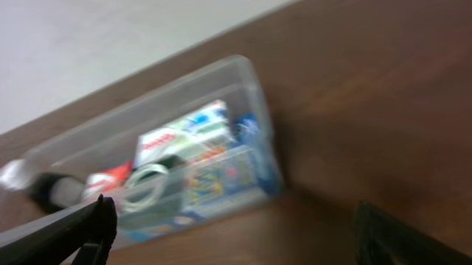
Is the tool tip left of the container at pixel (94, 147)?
no
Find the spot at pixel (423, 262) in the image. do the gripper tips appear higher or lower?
higher
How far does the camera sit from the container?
0.326 meters
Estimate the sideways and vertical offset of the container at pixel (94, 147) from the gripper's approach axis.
left by 0.193 meters, then down by 0.084 meters
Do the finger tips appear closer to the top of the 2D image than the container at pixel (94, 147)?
no
